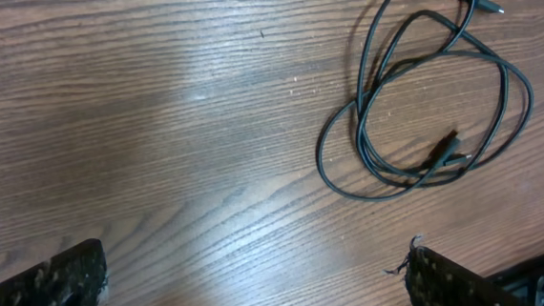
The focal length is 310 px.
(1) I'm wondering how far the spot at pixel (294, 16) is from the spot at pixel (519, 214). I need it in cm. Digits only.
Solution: 36
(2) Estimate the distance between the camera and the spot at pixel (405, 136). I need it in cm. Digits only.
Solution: 30
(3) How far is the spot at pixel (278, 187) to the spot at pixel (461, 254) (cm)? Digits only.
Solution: 25
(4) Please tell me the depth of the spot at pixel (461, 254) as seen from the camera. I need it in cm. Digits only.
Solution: 37
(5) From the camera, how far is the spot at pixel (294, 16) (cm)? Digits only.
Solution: 24
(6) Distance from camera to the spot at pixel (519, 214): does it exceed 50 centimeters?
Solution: No
